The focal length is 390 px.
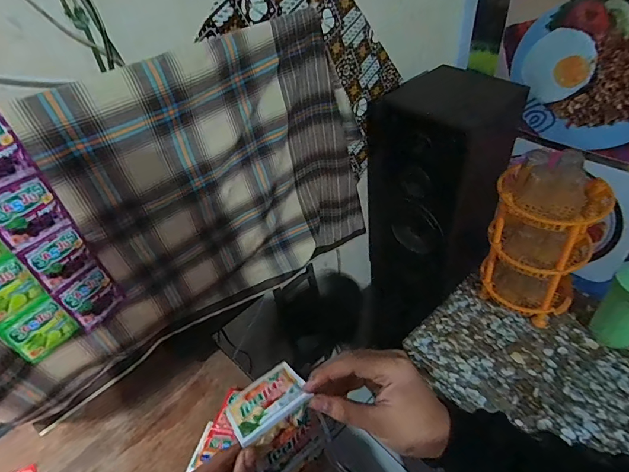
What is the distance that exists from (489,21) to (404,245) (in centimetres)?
69.3

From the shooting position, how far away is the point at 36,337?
1.836ft

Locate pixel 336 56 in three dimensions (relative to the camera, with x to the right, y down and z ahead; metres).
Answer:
(0.052, -0.403, 0.878)

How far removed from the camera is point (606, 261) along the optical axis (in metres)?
1.20

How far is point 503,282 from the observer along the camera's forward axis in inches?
38.99

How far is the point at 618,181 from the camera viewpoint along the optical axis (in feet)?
3.39

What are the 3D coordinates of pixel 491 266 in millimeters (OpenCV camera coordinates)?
(445, 77, 944)

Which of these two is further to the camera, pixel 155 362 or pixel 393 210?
pixel 393 210

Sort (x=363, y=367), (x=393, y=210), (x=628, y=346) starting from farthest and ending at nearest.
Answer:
(x=393, y=210) → (x=628, y=346) → (x=363, y=367)

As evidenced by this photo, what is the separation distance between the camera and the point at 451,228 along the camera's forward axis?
1.02 metres

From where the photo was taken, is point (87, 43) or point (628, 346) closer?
point (87, 43)

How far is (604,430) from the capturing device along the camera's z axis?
2.449 ft

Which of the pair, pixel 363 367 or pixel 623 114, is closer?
pixel 363 367

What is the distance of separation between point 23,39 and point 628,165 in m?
1.31

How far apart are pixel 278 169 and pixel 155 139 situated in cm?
24.4

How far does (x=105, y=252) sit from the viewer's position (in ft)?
1.96

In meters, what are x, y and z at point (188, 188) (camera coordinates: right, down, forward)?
(-0.198, -0.075, 0.644)

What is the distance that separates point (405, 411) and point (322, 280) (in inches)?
35.63

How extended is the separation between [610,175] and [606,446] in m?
0.71

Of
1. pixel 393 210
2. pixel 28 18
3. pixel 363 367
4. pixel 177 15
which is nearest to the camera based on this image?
pixel 363 367

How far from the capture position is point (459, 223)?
991 mm

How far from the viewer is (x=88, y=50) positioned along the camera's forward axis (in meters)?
0.56

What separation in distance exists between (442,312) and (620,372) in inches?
16.07
